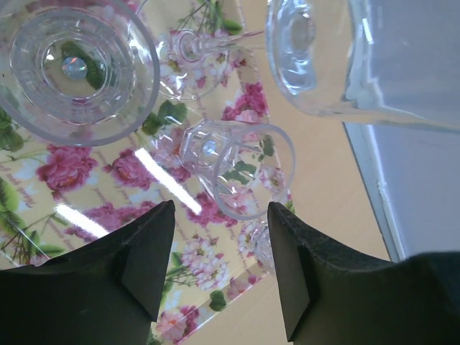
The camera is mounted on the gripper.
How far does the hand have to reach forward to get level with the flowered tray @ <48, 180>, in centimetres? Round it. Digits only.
3
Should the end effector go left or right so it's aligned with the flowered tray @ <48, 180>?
left
